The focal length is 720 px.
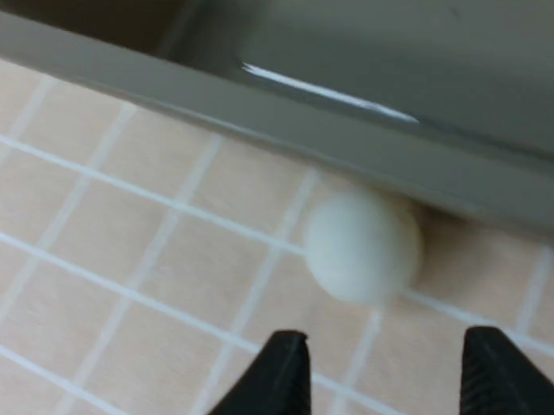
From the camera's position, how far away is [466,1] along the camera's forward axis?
0.941ft

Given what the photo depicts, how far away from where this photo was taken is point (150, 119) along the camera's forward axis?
32.4 centimetres

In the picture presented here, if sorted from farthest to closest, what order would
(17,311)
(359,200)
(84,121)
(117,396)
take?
(84,121)
(17,311)
(117,396)
(359,200)

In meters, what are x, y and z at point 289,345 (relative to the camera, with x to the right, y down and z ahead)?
(0.002, 0.021, 0.108)

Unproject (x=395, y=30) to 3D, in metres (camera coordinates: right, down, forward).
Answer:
(0.048, -0.073, 0.289)

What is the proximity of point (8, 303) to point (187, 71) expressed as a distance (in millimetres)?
145

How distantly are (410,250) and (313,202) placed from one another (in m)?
0.06

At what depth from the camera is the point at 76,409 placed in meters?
0.27

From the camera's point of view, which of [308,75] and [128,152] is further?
[128,152]

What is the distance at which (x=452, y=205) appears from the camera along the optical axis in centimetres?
17.4

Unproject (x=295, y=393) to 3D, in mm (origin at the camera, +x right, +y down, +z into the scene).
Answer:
(3, 26, 100)

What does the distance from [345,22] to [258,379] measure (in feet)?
0.75

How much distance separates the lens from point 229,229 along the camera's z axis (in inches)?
11.44

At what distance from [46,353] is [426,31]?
19.4 cm

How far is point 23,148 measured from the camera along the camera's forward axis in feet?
1.11

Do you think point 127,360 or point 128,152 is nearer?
point 127,360

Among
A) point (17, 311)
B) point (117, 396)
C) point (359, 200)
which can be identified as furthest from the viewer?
point (17, 311)

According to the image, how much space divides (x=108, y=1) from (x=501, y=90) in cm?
16.3

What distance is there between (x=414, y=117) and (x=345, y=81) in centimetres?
3.4

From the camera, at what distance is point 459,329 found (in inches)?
9.64

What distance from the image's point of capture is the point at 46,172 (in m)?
0.33

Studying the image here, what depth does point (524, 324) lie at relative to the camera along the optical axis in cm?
23.9

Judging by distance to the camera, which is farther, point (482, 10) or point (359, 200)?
point (482, 10)
